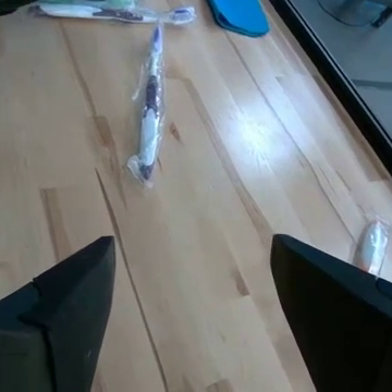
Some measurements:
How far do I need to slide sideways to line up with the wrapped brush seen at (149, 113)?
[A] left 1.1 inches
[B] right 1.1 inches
[A]
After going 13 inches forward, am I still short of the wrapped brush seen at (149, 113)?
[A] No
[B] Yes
[A]
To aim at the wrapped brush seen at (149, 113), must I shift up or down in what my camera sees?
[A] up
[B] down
[A]
